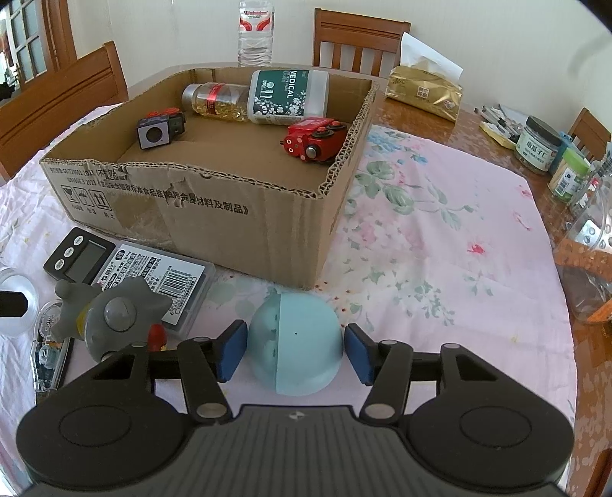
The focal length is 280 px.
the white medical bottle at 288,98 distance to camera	26.0 cm
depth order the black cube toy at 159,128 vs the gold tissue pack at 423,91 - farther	the gold tissue pack
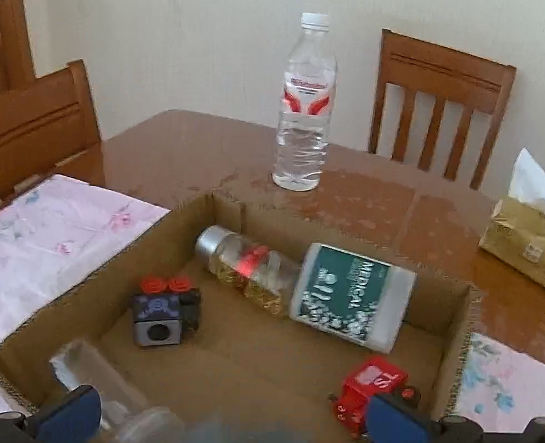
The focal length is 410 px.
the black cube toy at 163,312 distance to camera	27.9 cm
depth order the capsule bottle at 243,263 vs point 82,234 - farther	point 82,234
